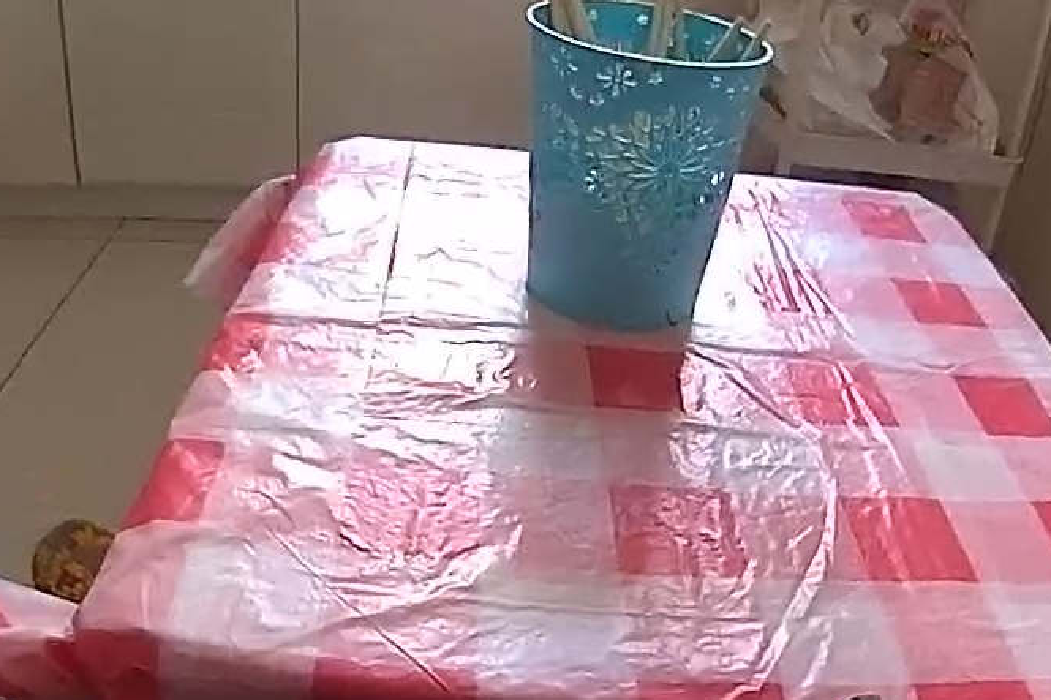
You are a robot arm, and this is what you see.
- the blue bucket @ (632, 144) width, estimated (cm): 10.9
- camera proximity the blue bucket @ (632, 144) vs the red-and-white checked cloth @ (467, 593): red-and-white checked cloth
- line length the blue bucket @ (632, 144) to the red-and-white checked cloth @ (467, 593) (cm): 23.9
